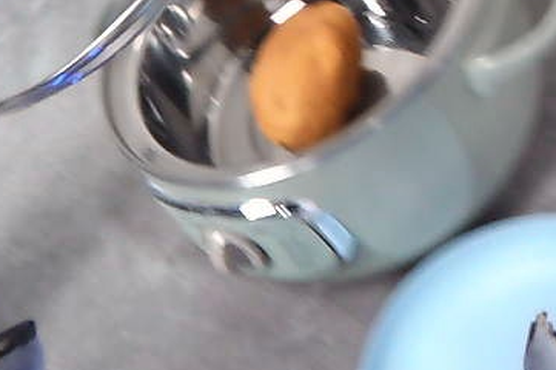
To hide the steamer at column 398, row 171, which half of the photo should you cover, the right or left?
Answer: right
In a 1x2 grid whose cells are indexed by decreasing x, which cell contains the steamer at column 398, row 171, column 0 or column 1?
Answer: column 0
